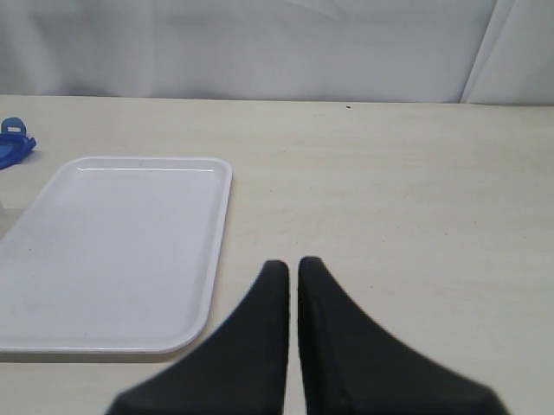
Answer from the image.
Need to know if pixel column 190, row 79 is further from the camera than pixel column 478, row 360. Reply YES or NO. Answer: YES
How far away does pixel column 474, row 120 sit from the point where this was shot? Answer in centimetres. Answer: 63.0 cm
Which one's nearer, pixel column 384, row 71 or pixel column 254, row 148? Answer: pixel column 254, row 148
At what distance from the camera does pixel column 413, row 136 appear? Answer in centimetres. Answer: 58.7 cm
